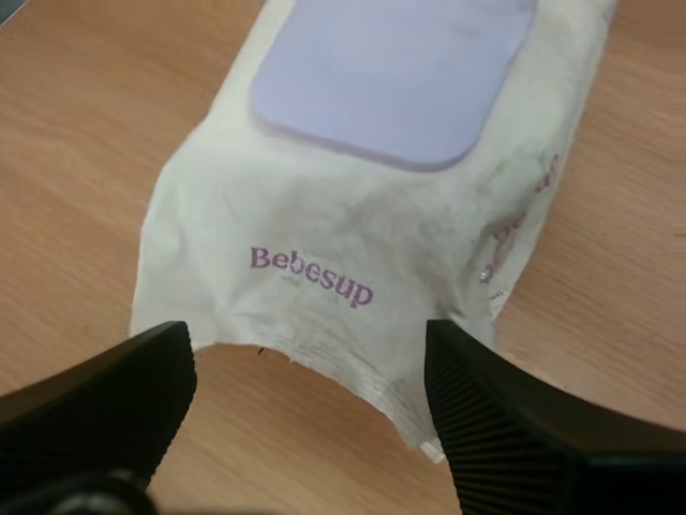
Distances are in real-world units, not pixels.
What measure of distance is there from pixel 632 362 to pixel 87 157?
263 mm

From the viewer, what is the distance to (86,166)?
0.667 feet

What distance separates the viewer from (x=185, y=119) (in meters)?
0.209

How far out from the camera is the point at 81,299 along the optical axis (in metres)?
0.182

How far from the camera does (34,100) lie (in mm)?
217

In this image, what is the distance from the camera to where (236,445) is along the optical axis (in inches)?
6.35

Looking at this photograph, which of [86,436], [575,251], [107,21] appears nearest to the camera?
[86,436]

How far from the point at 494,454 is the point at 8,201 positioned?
236mm

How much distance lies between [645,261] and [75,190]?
0.861 feet

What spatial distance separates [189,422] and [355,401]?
0.218 ft

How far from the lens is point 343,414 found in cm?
16.3

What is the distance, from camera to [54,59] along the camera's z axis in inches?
8.86

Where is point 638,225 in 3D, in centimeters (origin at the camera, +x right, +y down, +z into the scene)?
(12.7, -1.3, 18.2)

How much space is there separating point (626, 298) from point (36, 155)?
0.283 meters

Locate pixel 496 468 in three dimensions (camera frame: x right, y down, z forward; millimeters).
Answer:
(26, 37, 73)

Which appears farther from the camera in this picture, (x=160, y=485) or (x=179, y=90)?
(x=179, y=90)

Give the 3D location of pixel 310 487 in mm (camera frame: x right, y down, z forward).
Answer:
(-15, 87, 156)

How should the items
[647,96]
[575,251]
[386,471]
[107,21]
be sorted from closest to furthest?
[386,471] → [575,251] → [647,96] → [107,21]

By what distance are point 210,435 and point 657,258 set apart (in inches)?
7.86

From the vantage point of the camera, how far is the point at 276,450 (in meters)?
0.160

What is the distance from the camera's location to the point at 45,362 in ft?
0.572

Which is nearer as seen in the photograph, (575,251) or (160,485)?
(160,485)

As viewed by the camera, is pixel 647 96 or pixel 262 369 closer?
pixel 262 369
